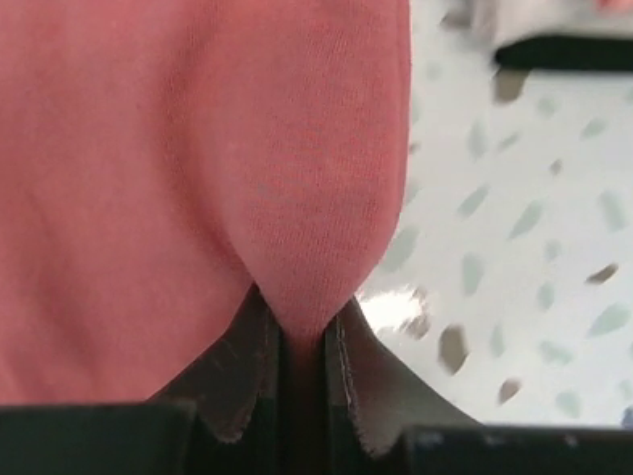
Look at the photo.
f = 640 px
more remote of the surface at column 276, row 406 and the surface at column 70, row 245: the surface at column 70, row 245
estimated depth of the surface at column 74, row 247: 18 cm
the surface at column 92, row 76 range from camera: 16 cm
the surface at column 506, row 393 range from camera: 28 cm
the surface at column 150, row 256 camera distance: 16 cm
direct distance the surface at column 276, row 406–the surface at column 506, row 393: 22 cm
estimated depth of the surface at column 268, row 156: 12 cm
